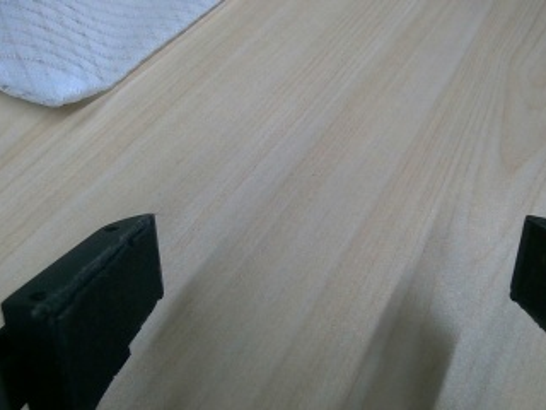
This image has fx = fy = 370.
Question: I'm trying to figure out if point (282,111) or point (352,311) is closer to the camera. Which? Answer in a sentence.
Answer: I'd say point (352,311).

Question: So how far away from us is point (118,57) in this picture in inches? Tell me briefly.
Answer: Somewhere near 5.8 inches.

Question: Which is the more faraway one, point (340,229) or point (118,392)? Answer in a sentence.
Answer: That would be point (340,229).

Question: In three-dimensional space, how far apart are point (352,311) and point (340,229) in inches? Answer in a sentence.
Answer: It's about 1.1 inches.

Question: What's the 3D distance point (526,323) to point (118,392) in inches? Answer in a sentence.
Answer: They're about 4.8 inches apart.

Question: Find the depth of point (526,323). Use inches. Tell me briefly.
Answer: 4.3 inches or so.

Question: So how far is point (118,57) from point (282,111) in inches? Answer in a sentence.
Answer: The distance is about 2.6 inches.

